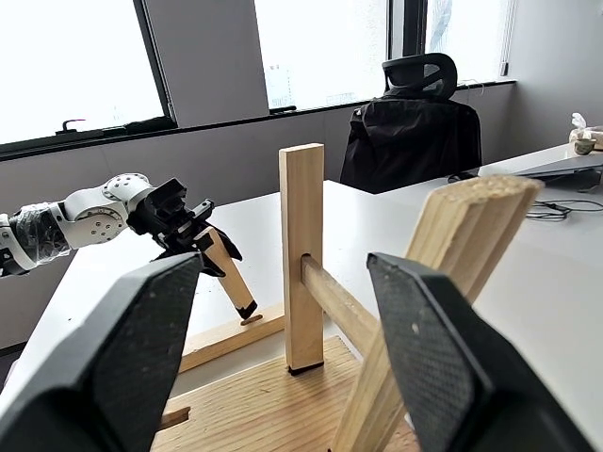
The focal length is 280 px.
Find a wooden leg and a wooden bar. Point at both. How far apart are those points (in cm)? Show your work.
Wooden leg: at (302, 162), depth ≈ 24.4 cm
Wooden bar: at (356, 322), depth ≈ 19.4 cm
Gap across the image ≈ 12.8 cm
Depth gap = 24.4 - 19.4 = 5.0 cm
Total distance = √(gap across the image² + depth gap²) = √(12.8² + 5.0²) = 13.7 cm
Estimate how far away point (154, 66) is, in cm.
126.0
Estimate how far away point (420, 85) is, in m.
0.924
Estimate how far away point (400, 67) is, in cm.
96.5
